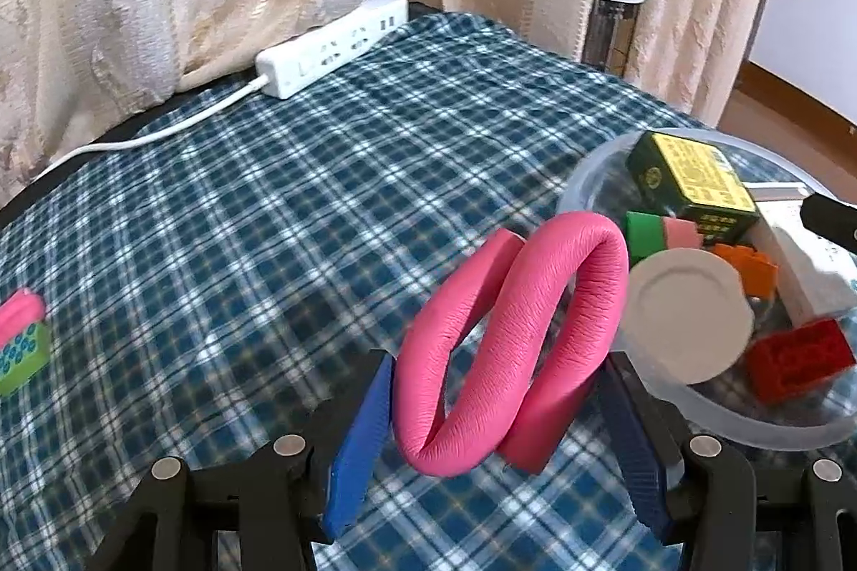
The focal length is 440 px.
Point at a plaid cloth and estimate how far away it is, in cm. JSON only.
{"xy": [213, 273], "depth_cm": 22.0}
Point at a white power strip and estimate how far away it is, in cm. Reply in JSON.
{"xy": [297, 64], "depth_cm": 34.4}
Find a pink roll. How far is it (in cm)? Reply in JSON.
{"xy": [500, 413], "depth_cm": 10.2}
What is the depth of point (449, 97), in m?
0.355
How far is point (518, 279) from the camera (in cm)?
11.0
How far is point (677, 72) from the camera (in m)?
1.142
